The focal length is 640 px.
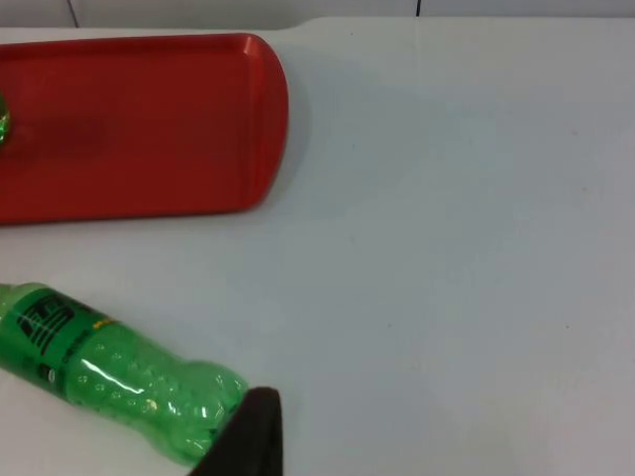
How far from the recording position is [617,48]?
685 mm

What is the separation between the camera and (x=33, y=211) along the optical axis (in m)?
0.54

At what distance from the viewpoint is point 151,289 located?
1.596ft

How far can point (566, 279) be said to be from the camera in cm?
48.6

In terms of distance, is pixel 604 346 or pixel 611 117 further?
pixel 611 117

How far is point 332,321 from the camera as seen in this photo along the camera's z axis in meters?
0.46

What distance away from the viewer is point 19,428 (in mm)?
414

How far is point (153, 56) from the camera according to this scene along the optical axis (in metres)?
0.69

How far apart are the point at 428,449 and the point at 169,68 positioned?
0.47 m

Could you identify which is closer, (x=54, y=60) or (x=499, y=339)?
(x=499, y=339)

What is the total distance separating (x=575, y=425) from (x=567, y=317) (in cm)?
8.4

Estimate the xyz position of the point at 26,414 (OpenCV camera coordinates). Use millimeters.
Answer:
(-191, 116, 420)

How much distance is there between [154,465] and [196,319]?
109 mm

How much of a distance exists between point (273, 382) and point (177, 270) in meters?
0.13

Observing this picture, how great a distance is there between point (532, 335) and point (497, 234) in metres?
0.10

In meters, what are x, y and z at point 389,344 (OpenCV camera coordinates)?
(0.050, 0.075, 0.450)

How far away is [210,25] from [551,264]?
485 millimetres

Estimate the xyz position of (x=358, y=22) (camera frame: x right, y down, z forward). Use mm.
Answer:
(46, -242, 732)

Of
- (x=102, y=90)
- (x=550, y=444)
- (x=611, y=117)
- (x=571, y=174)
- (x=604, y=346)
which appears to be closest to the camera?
(x=550, y=444)

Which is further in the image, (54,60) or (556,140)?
(54,60)

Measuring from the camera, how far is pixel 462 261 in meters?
0.50

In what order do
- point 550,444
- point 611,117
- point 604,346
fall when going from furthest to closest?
point 611,117 → point 604,346 → point 550,444

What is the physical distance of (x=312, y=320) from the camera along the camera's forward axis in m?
0.46
